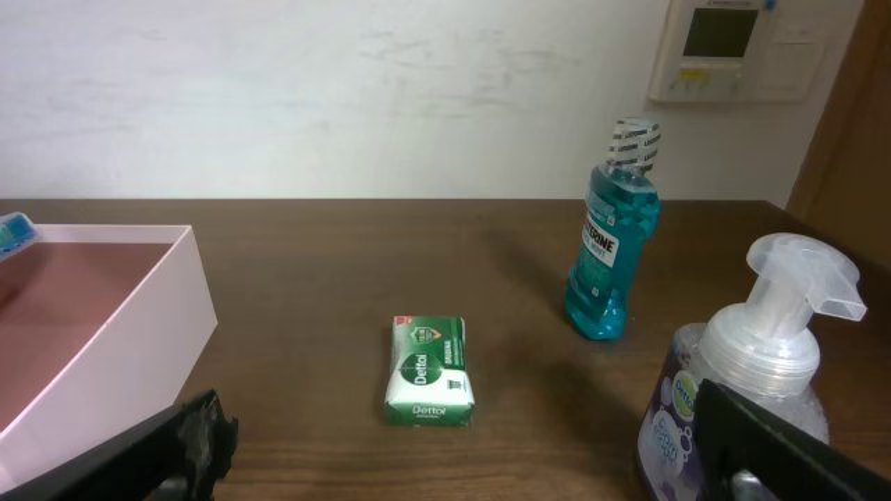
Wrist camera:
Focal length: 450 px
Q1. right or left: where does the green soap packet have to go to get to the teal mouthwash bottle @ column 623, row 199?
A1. right

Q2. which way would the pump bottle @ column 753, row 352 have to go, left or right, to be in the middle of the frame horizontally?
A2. left

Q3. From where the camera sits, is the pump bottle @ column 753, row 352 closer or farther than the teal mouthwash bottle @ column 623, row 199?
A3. closer

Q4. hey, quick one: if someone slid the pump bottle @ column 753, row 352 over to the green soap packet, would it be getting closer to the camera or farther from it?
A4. farther

